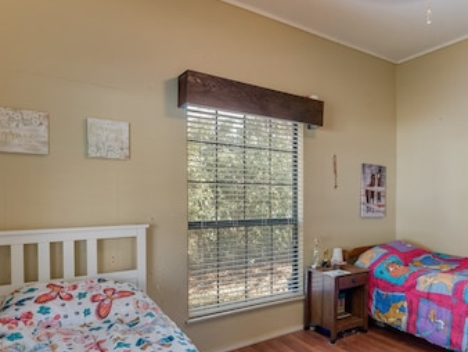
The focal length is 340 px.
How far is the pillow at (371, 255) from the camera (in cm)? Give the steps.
Edge pixels: (358, 267), (383, 245)
Physical span ≈ 32.5 cm
Span in the image = √((383 − 358)² + (267 − 245)²) = 33 px
Depth = focal length × physical span ÷ span in the image = 340 × 32.5 ÷ 33 = 334.8 cm
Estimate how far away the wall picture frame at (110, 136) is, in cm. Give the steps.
Edge pixels: (85, 139), (130, 139)
Physical span ≈ 29.7 cm
Span in the image = 130 − 85 = 45 px
Depth = focal length × physical span ÷ span in the image = 340 × 29.7 ÷ 45 = 224.4 cm
